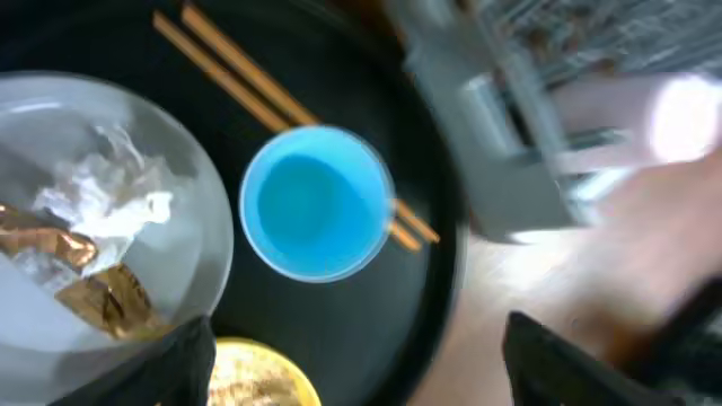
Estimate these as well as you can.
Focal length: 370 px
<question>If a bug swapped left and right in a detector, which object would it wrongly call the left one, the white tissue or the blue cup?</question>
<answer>the blue cup</answer>
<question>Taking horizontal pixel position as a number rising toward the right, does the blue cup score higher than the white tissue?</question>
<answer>yes</answer>
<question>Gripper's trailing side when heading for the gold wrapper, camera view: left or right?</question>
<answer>right</answer>
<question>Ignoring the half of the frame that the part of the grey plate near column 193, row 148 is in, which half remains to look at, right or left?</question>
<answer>right</answer>
